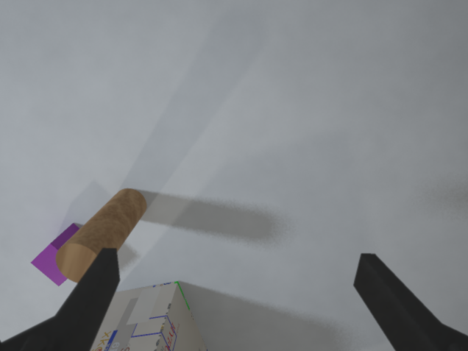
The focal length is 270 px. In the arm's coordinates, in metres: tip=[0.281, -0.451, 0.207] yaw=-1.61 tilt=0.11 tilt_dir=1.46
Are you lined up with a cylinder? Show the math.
Cylinder: pixel (101, 232)
Where the gripper would land: (241, 169)
Error right in the picture ≈ -0.083 m
Error up in the picture ≈ -0.024 m
Picture right, in the arm's axes = (cos(yaw), sin(yaw)) = (cos(-1.61), sin(-1.61)) = (-0.039, -0.999)
Picture up, in the arm's axes = (-sin(yaw), cos(yaw)) = (0.999, -0.039)
Move = error right × picture right + error up × picture up = -0.083 × (-0.039, -0.999) + (-0.024) × (0.999, -0.039) = (-0.021, 0.084) m
Target = tip + move = (0.281, -0.451) + (-0.021, 0.084) = (0.260, -0.367) m
Length of the move = √((-0.021)² + 0.084²) = 0.087 m
Lined up (within 0.02 m)? 0.087 ≥ 0.02, so no
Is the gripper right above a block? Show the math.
Block: pixel (49, 256)
Where the gripper would land: (241, 169)
Error right in the picture ≈ -0.147 m
Error up in the picture ≈ -0.072 m
Picture right, in the arm's axes = (cos(yaw), sin(yaw)) = (cos(-1.61), sin(-1.61)) = (-0.039, -0.999)
Picture up, in the arm's axes = (-sin(yaw), cos(yaw)) = (0.999, -0.039)
Move = error right × picture right + error up × picture up = -0.147 × (-0.039, -0.999) + (-0.072) × (0.999, -0.039) = (-0.066, 0.150) m
Target = tip + move = (0.281, -0.451) + (-0.066, 0.150) = (0.215, -0.301) m
Length of the move = √((-0.066)² + 0.150²) = 0.164 m
Lined up (within 0.02 m)? 0.164 ≥ 0.02, so no
